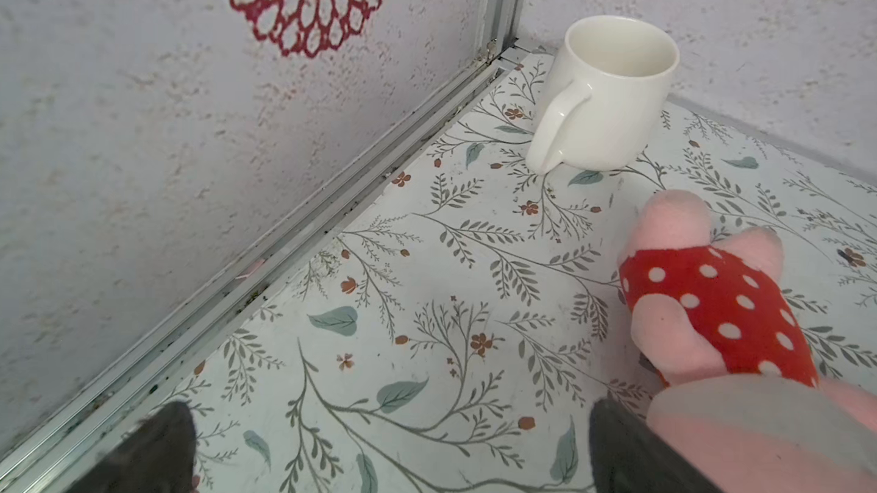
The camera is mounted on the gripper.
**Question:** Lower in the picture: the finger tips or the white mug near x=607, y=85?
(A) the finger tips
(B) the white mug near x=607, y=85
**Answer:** A

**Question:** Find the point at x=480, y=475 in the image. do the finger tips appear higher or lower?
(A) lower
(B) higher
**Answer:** B

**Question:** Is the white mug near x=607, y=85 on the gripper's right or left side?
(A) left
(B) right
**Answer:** B

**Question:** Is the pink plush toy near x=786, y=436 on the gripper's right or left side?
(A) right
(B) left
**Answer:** A

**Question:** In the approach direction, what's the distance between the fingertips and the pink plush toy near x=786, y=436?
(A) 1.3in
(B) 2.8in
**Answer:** A

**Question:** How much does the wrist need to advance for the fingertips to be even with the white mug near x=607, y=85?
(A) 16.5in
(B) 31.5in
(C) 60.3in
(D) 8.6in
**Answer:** D

